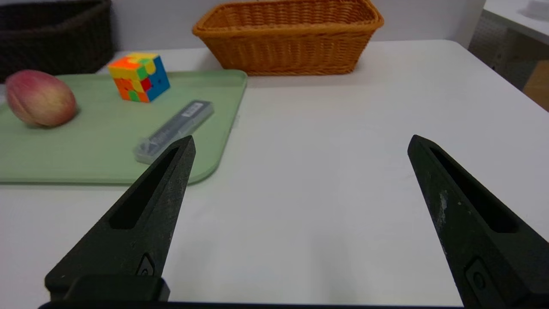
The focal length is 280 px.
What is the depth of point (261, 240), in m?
0.233
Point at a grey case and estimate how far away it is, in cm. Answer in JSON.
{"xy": [175, 129], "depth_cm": 33.8}
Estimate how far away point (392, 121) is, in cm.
35.2
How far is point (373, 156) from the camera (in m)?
0.304
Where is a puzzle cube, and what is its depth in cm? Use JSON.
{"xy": [139, 77], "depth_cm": 40.0}
